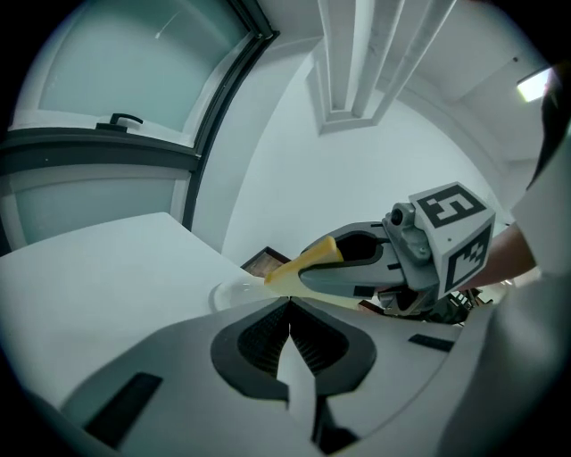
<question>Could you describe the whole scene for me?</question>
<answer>This is a wide, fisheye-style view of a pale room with a dark-framed window on the left and pipes running along the ceiling. A white tabletop sits below the window, and the camera's own dark gripper jaws are at the bottom. On the right, a second grey gripper with black-and-white square markers reaches in, with something yellow at its tip.</answer>
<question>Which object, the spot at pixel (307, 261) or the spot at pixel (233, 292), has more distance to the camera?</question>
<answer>The spot at pixel (233, 292).</answer>
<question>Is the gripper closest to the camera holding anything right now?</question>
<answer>No, its dark jaws look closed with nothing clearly held between them.</answer>
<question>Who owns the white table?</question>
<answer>The photo can't tell me that.</answer>
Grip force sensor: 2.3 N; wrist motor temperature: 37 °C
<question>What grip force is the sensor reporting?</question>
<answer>2.3 N</answer>
